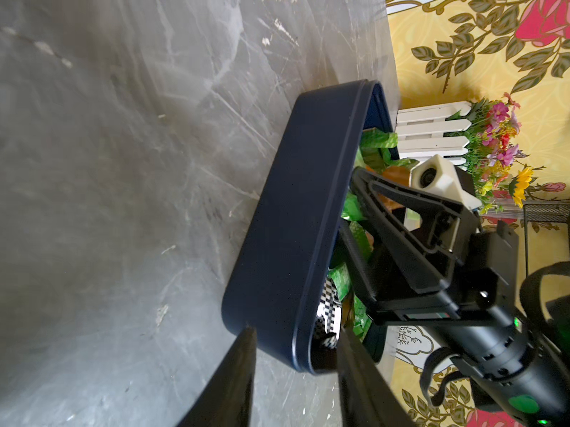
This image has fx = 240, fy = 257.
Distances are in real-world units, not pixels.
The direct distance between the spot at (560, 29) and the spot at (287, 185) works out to 51 cm.
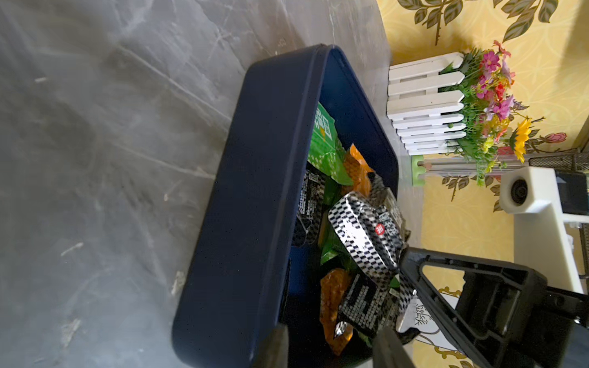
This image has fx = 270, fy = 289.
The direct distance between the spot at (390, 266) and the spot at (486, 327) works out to 7 cm.
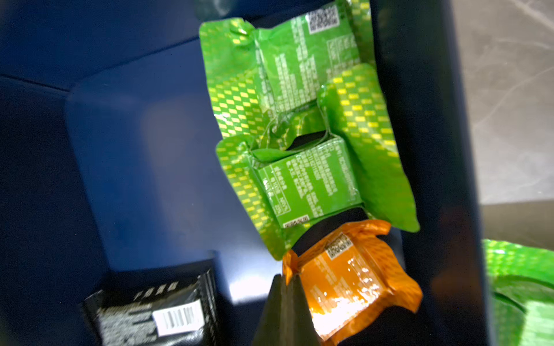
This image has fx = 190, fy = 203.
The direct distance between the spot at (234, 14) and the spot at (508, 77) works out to 14 cm.
